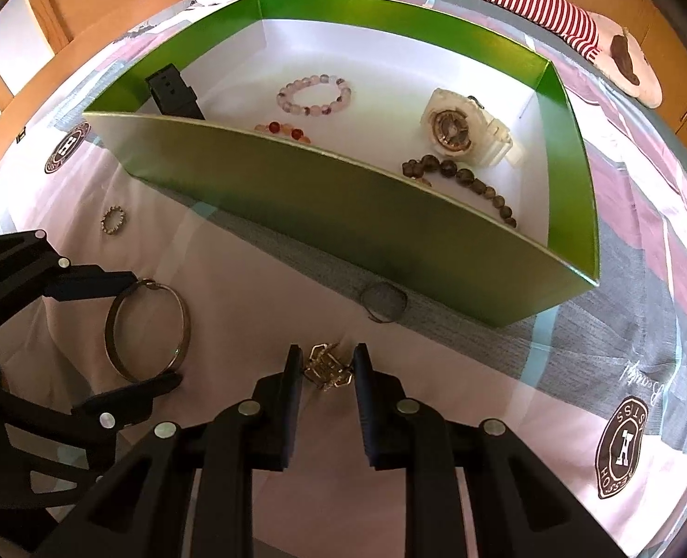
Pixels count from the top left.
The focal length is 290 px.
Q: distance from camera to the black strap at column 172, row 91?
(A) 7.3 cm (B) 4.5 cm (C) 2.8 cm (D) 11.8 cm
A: D
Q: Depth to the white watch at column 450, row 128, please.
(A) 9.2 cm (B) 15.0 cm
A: B
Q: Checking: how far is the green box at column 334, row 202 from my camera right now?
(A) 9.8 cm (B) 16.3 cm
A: A
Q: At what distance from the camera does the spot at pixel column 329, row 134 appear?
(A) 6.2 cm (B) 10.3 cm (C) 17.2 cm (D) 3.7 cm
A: C
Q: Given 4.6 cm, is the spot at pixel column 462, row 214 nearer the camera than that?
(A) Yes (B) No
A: B
